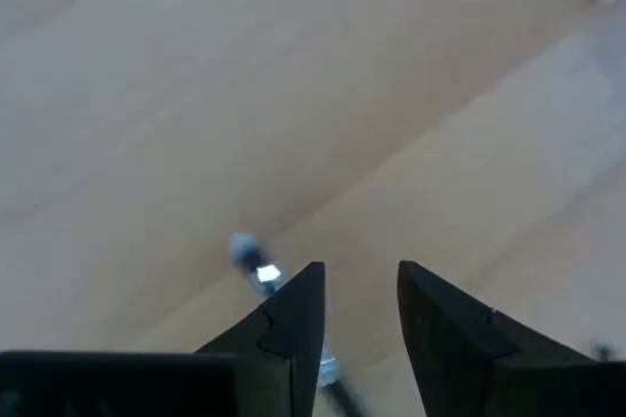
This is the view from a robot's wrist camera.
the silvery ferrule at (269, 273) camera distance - 0.12 meters
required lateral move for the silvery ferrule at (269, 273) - left
